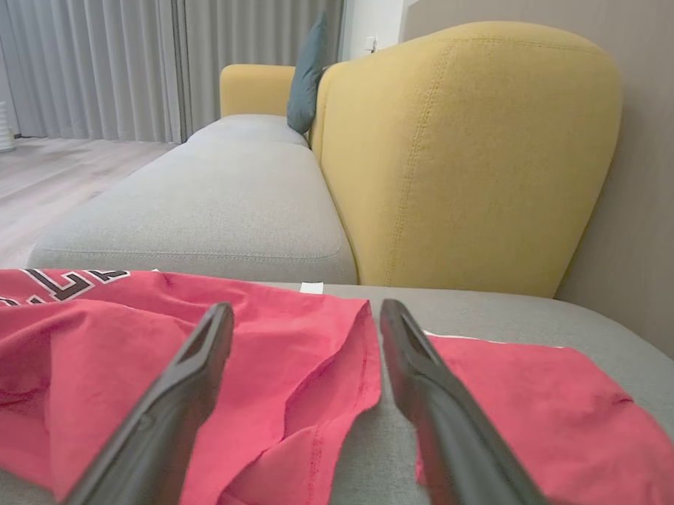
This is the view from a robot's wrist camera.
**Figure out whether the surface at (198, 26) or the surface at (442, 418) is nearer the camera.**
surface at (442, 418)

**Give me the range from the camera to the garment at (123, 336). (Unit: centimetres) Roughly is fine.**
20

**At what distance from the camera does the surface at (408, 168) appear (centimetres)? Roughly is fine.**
52

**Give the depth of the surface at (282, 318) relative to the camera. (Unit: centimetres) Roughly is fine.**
32

